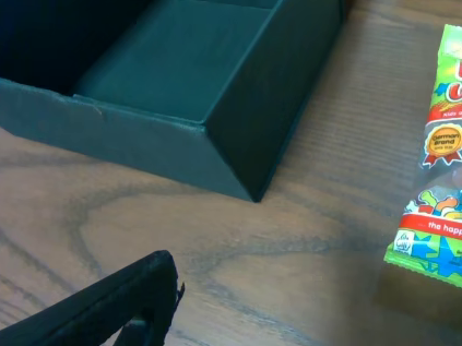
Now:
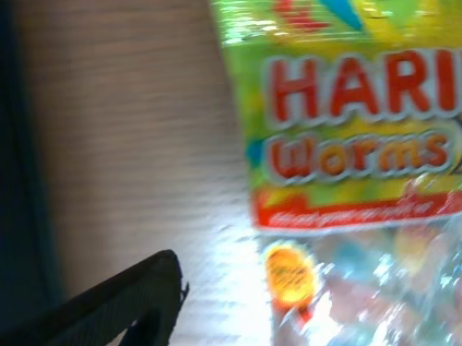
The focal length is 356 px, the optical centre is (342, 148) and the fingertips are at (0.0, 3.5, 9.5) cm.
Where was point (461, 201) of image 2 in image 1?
out of view
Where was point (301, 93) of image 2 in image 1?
out of view
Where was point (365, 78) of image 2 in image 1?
out of view
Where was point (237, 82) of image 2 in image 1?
[439, 66]
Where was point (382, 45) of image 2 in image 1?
out of view
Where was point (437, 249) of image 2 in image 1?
out of view
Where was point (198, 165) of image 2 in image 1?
[399, 98]
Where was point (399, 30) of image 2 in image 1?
out of view
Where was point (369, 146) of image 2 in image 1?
out of view
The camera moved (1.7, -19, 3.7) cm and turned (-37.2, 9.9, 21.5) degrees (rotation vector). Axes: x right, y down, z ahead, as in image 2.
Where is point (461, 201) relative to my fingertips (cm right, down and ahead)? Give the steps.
In image 1: out of view, so can't triangulate
Depth by eye ≈ 12.9 cm
Right of the camera = (x - centre x) × depth / focal length = (461 - 342) × 12.9 / 356 = 4.3 cm
Down from the camera = (y - centre y) × depth / focal length = (201 - 148) × 12.9 / 356 = 1.9 cm
From the fingertips = (right, down, depth) - fingertips = (4.3, 1.9, 12.9) - (0.0, 3.5, 9.5) = (4.3, -1.6, 3.4) cm
Between the fingers? no
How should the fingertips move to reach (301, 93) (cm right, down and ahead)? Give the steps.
In image 1: out of view, so can't triangulate
Depth by eye ≈ 12.6 cm
Right of the camera = (x - centre x) × depth / focal length = (301 - 342) × 12.6 / 356 = -1.5 cm
Down from the camera = (y - centre y) × depth / focal length = (93 - 148) × 12.6 / 356 = -1.9 cm
From the fingertips = (right, down, depth) - fingertips = (-1.5, -1.9, 12.6) - (0.0, 3.5, 9.5) = (-1.5, -5.4, 3.1) cm
Between the fingers? no
